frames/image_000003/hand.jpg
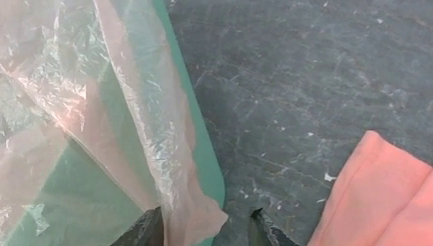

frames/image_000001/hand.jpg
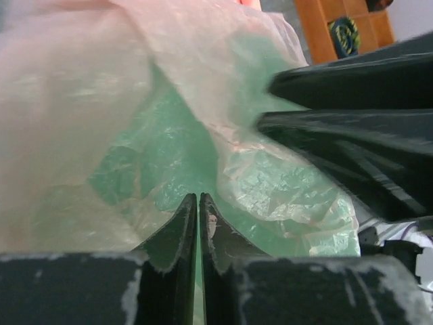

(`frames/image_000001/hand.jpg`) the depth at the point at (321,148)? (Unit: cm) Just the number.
13.0
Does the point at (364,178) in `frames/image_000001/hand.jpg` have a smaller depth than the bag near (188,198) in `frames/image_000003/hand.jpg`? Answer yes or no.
Yes
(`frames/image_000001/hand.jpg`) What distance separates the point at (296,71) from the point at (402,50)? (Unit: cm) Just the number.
4.2
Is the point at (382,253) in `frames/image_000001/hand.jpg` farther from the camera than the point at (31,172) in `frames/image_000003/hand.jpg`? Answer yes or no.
Yes
